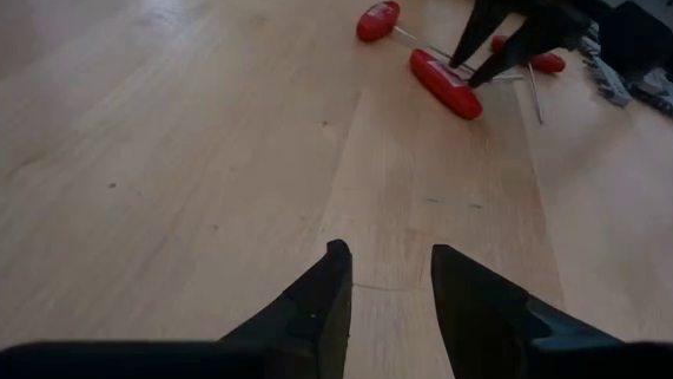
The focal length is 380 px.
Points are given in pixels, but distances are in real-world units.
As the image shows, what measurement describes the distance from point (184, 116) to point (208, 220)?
7.2cm

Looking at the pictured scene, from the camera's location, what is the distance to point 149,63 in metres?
0.235

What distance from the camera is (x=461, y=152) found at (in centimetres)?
25.0

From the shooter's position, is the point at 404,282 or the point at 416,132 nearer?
the point at 404,282

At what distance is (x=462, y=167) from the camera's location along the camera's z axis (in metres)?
0.241

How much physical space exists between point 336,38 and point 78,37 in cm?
17.7

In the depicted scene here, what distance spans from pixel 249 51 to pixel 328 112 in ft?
0.254

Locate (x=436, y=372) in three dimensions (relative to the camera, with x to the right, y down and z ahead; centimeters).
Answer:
(4.0, 7.3, 14.9)

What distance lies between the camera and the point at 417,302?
168 millimetres

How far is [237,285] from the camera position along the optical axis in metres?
0.154

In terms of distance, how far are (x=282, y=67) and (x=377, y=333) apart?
0.621 ft

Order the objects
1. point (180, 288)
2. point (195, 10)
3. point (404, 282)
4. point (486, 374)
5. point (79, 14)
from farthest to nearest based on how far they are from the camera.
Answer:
point (195, 10), point (79, 14), point (404, 282), point (180, 288), point (486, 374)

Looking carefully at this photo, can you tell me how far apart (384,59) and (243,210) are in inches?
7.58

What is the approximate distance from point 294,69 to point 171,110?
92 mm

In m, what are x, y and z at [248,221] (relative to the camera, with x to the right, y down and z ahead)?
(-0.040, 0.015, 0.176)

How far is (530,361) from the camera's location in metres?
0.055

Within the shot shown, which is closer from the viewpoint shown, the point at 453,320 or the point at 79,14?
the point at 453,320

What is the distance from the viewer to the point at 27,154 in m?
0.173

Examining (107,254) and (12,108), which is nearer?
(107,254)

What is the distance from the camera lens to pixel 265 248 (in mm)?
169

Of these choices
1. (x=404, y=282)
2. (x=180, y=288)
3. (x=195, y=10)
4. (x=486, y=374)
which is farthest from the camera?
(x=195, y=10)

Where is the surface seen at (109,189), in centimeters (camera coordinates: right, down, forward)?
(-9.9, 0.0, 17.0)

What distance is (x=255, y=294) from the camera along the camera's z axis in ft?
0.505
